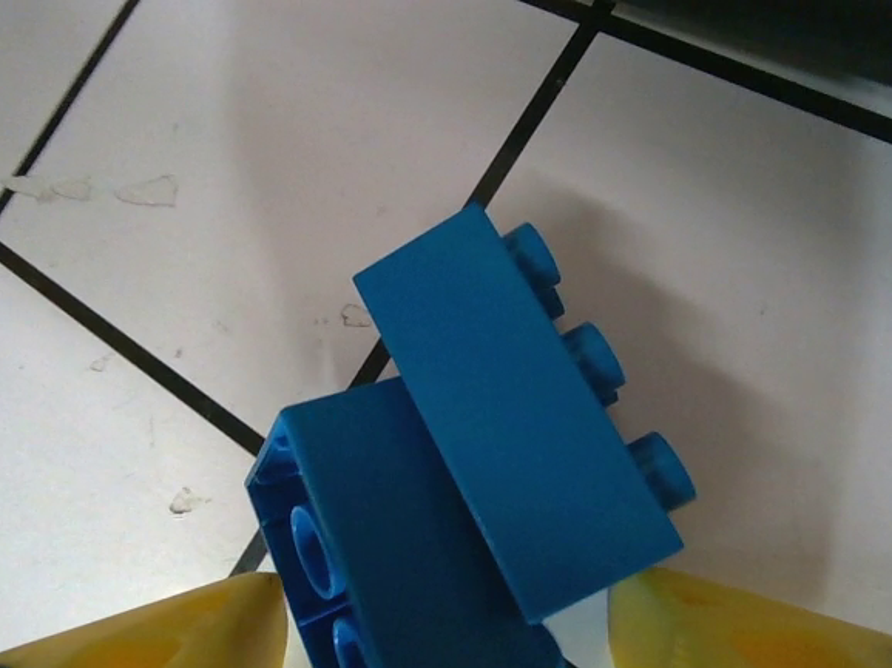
Any idea how wide the blue lego at [567, 502] is? No need to be exact.
~24 mm.
How long is the blue lego at [567, 502] in actual size? No need to be exact.
~47 mm.
